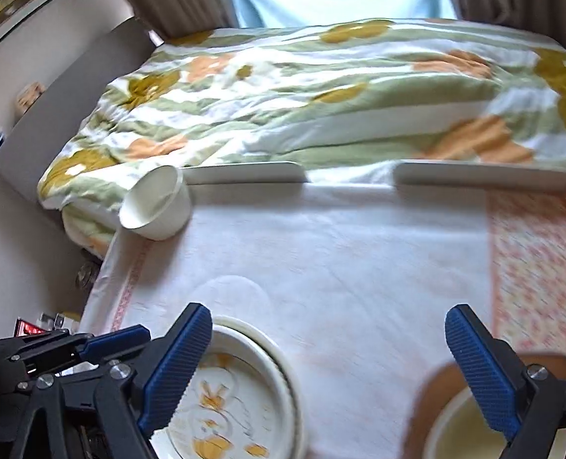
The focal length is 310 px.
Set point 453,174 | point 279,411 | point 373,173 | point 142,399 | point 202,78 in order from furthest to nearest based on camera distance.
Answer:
point 202,78 → point 373,173 → point 453,174 → point 279,411 → point 142,399

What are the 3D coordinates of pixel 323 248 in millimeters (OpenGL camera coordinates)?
(44, -21, -325)

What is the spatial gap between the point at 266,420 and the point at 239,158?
2.002 ft

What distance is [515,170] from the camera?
250 millimetres

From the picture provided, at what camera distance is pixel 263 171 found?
387 millimetres

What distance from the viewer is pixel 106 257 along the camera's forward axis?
39.4 cm

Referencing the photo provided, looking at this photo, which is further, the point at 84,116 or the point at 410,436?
the point at 84,116

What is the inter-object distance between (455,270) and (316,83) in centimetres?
73.4

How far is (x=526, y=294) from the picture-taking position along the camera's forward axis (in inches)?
8.50

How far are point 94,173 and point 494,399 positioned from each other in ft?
3.08

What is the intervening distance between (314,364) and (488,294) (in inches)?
7.03

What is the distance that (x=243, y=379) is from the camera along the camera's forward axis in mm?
255

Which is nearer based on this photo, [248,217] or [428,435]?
[428,435]

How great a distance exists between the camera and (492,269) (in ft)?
0.80

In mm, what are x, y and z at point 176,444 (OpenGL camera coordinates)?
(-124, -228, -252)

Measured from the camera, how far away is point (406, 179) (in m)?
0.32

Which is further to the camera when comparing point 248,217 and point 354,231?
point 248,217

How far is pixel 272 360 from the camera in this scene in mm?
241

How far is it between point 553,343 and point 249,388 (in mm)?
287

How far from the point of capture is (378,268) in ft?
0.95

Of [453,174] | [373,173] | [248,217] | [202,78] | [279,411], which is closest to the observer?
[279,411]

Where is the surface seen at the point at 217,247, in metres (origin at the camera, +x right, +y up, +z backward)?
(-0.083, -0.023, -0.381)

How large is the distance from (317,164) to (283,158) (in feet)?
0.29
